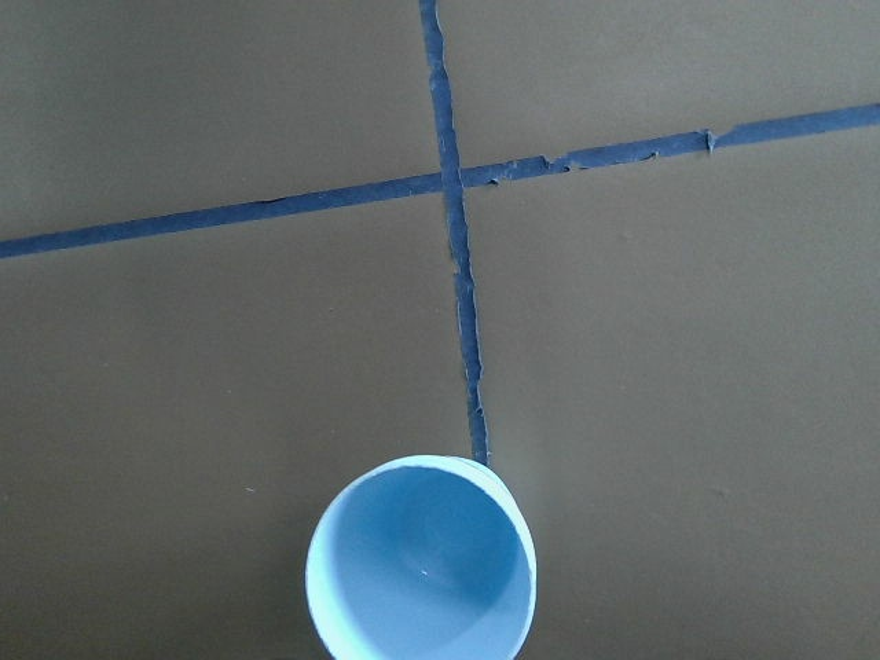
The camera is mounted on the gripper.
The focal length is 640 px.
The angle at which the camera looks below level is 81°.
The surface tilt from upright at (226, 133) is 90°.
